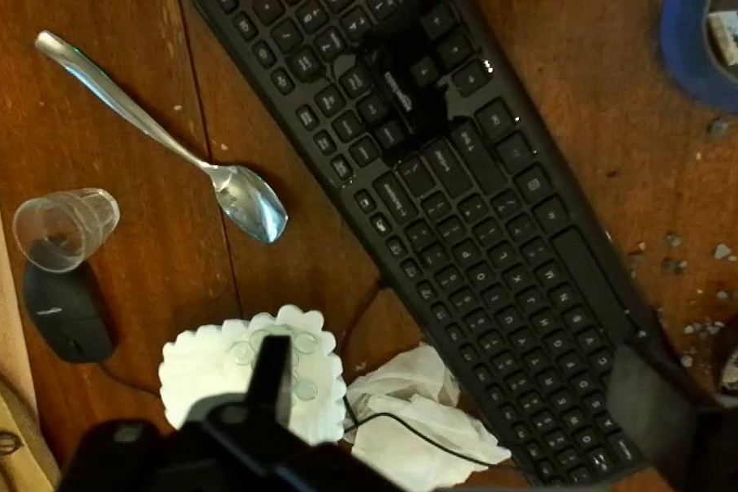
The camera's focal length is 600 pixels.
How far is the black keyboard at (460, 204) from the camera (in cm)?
37.9
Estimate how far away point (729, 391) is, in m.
0.426
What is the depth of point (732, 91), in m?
0.333
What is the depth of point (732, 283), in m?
0.399
